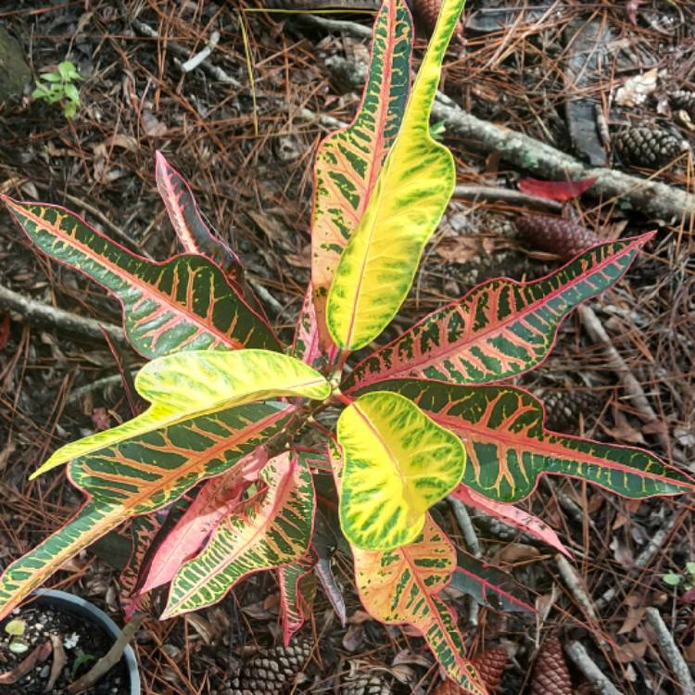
Prompt: Who's closer to the camera, the yellow variegated leaf located at [201, 391] or the curled dry leaf located at [555, 188]?
Response: yellow variegated leaf

Prompt: how long the pine cone located at [556, 234] in real life
In m, please. Just the number.
Response: 0.095

Prompt: If I'm looking through this camera, how far away is the pine cone located at [556, 234] (m)? Just the number.
Response: 1.226

Prompt: How wide is the red-veined leaf located at [497, 322] where the fingers would close on it (m)? Just the number.
Response: 0.072

Prompt: Of the two, the wood stick located at [620, 369] and the red-veined leaf located at [497, 322], which one is farther back?
Response: wood stick

Prompt: Longest side of the curled dry leaf located at [555, 188] — how long (m)? Just the number.
Response: 0.082

Prompt: How long is the red-veined leaf located at [497, 322] at its longest point (m)? Just the number.
Response: 0.262

Prompt: Width of the pine cone located at [556, 234] please. In m, please. Just the number.
Response: 0.039

